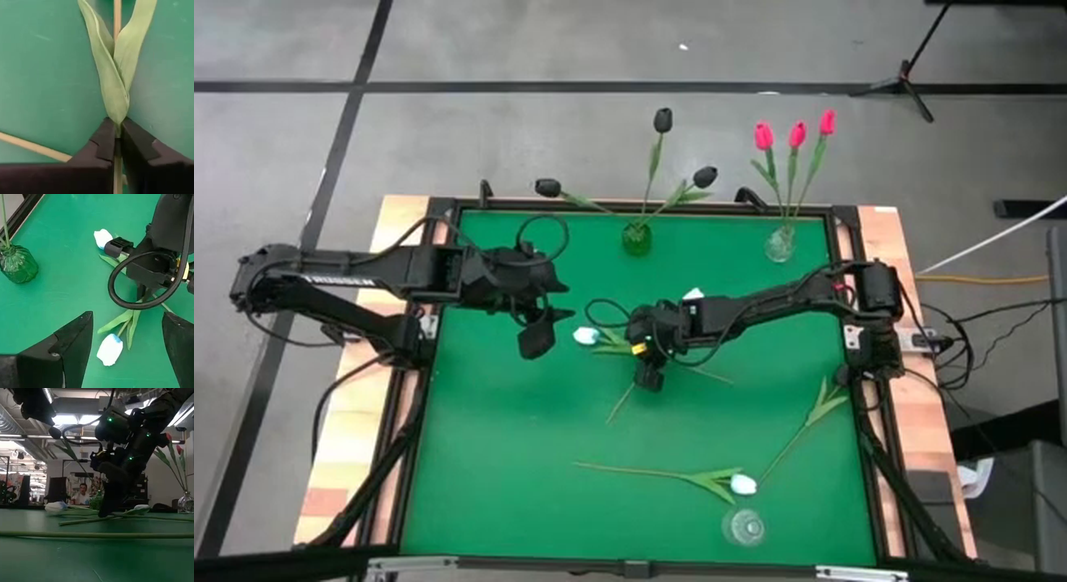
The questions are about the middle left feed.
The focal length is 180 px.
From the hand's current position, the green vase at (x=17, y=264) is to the left.
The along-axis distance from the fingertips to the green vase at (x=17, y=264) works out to 23.5 centimeters.
